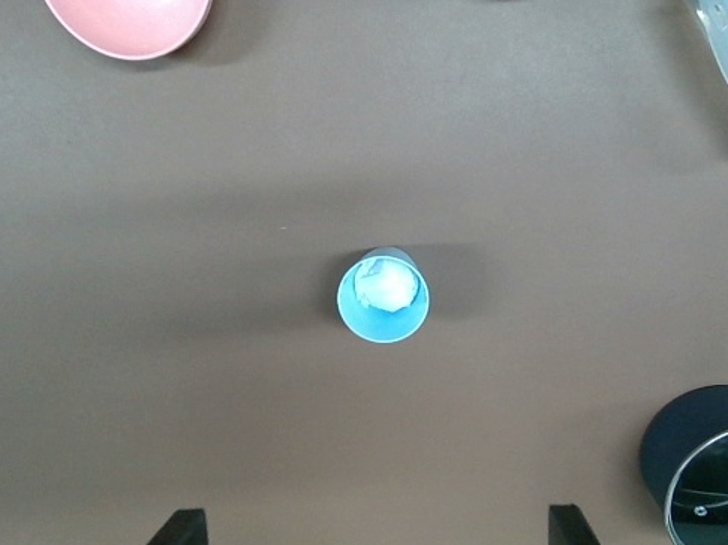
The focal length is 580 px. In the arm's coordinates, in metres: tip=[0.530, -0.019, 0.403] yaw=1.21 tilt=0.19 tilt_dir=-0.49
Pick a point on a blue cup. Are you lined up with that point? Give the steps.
Blue cup: pixel (382, 292)
Where the gripper would land: (412, 236)
Error right in the picture: about -0.028 m
Error up in the picture: about -0.048 m
Picture right, in the arm's axes = (cos(yaw), sin(yaw)) = (cos(1.21), sin(1.21)) = (0.353, 0.936)
Picture up, in the arm's axes = (-sin(yaw), cos(yaw)) = (-0.936, 0.353)
Move = error right * picture right + error up * picture up = -0.028 * (0.353, 0.936) + (-0.048) * (-0.936, 0.353) = (0.035, -0.043) m
Goal = tip + move = (0.530, -0.019) + (0.035, -0.043) = (0.565, -0.062) m
Length of the move = sqrt(0.035^2 + (-0.043)^2) = 0.055 m
Lined up (within 0.02 m)? 0.055 >= 0.02, so no
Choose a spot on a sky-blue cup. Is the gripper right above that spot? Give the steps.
Sky-blue cup: pixel (373, 324)
Where the gripper would land: (412, 236)
Error right in the picture: about -0.035 m
Error up in the picture: about -0.071 m
Picture right, in the arm's axes = (cos(yaw), sin(yaw)) = (cos(1.21), sin(1.21)) = (0.353, 0.936)
Picture up, in the arm's axes = (-sin(yaw), cos(yaw)) = (-0.936, 0.353)
Move = error right * picture right + error up * picture up = -0.035 * (0.353, 0.936) + (-0.071) * (-0.936, 0.353) = (0.054, -0.058) m
Goal = tip + move = (0.530, -0.019) + (0.054, -0.058) = (0.584, -0.077) m
Length of the move = sqrt(0.054^2 + (-0.058)^2) = 0.079 m
Lined up (within 0.02 m)? 0.079 >= 0.02, so no
